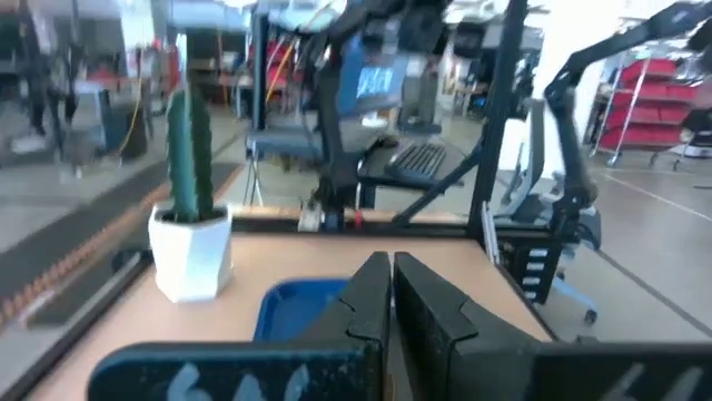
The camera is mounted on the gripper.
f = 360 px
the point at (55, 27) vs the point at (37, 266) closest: point at (37, 266)
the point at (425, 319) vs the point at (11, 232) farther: point at (11, 232)
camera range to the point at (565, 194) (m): 0.9
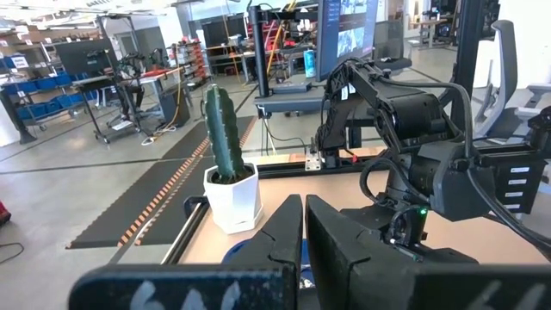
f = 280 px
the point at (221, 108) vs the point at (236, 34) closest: point at (221, 108)
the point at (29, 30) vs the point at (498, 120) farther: point at (29, 30)
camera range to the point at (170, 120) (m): 5.1
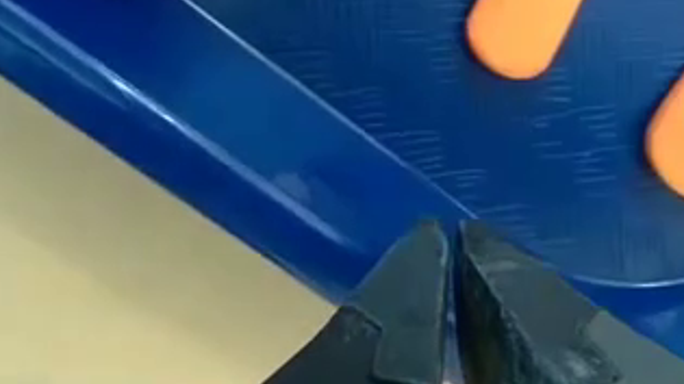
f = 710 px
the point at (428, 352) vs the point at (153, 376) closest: point at (428, 352)
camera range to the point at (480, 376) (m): 0.1
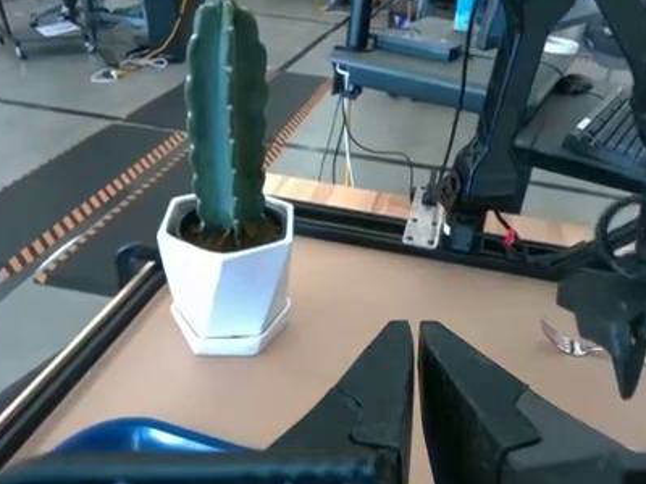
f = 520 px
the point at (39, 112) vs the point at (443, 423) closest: point at (443, 423)
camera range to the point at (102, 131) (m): 3.4
